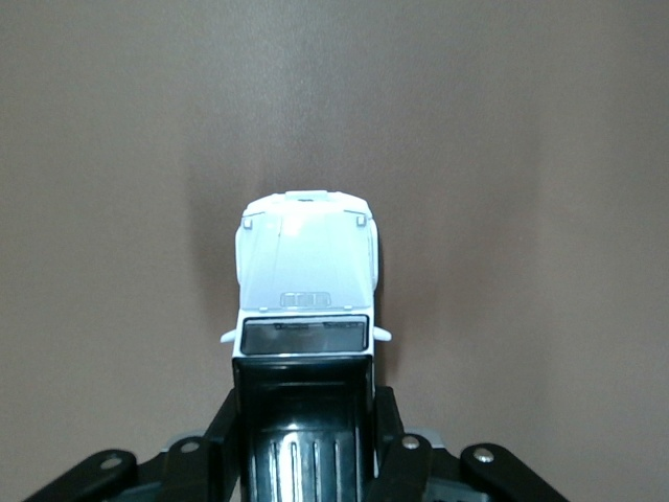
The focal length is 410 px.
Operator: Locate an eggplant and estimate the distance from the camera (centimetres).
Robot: Eggplant not found.
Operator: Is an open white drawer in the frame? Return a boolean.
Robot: False
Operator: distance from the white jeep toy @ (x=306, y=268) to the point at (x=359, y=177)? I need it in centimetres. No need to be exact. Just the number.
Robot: 5
